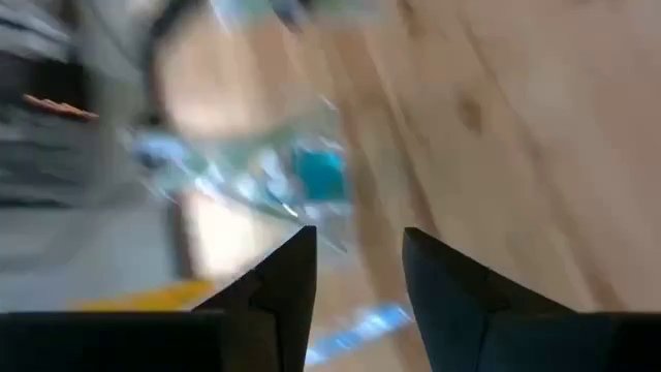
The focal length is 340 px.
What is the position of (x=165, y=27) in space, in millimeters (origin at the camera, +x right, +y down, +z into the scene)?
(-324, -314, 643)

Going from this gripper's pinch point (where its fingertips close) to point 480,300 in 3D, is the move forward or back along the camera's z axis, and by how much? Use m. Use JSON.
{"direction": "back", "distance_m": 0.048}

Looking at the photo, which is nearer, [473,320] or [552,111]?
[473,320]

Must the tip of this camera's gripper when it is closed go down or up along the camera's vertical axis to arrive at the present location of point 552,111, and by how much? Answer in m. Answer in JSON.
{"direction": "up", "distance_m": 0.081}

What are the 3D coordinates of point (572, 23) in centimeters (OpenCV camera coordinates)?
(18.6, -12.9, 25.6)

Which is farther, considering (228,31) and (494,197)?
(228,31)

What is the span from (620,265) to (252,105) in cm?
45.3

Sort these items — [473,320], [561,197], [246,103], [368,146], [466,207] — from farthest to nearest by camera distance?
[246,103], [368,146], [466,207], [561,197], [473,320]

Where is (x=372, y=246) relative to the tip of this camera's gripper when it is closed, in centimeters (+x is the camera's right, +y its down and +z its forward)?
(3.3, 4.3, 25.2)

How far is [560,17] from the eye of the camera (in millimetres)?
261

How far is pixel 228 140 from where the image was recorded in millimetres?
531

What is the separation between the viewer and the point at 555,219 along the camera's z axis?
0.259m

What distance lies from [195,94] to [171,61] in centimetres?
12.8

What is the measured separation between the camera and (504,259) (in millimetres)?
281

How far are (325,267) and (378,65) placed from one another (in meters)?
0.237

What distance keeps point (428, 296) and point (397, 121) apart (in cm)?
28.4

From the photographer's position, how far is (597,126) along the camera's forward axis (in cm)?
24.5

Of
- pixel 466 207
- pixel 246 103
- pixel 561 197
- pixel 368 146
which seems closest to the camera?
pixel 561 197

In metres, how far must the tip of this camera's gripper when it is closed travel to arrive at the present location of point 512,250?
0.220

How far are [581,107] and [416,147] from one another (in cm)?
13.6

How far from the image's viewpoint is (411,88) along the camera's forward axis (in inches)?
13.36

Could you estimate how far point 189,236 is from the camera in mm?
591

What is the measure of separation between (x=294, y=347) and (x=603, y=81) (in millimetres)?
294

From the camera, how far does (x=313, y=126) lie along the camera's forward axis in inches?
16.59

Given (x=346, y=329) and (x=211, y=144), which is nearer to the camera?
(x=346, y=329)

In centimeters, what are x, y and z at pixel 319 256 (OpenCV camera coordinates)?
(-1.6, 8.2, 40.7)

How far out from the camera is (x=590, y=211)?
0.246 m
